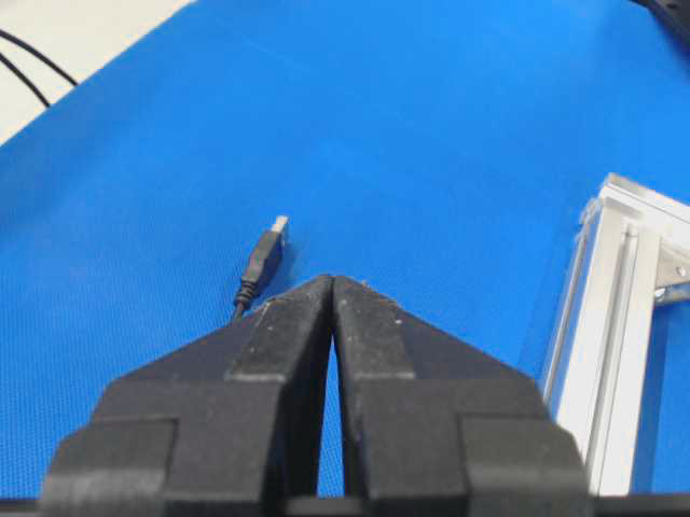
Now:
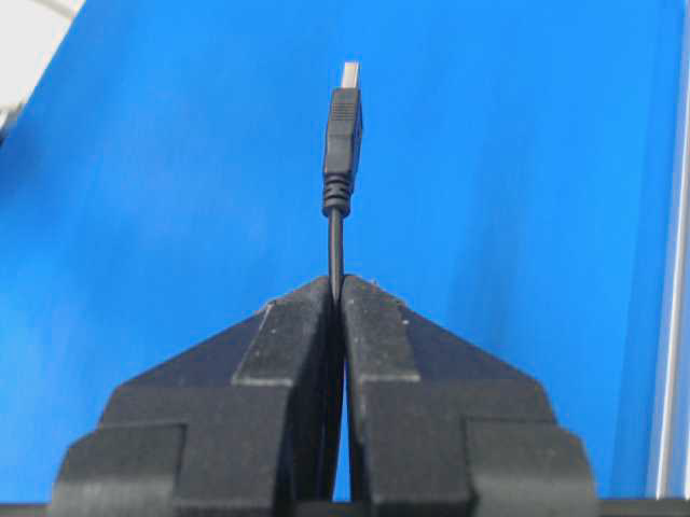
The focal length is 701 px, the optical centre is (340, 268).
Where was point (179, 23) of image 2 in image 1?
[141, 131]
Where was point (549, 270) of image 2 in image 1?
hidden
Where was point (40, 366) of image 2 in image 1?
out of view
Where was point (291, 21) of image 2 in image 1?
[242, 158]
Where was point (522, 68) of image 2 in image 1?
[431, 253]
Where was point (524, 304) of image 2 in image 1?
hidden
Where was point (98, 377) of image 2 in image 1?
out of view
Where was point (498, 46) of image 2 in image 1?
[415, 230]
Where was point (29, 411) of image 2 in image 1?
out of view
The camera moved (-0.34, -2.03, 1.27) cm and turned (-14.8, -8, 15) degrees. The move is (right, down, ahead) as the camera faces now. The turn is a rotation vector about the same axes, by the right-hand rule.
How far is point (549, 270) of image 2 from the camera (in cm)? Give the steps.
In image 1: hidden, so can't triangulate
Depth by eye ~ 23.9 cm
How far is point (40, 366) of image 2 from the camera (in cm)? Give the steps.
In image 1: out of view, so can't triangulate
Depth by eye ~ 23.5 cm
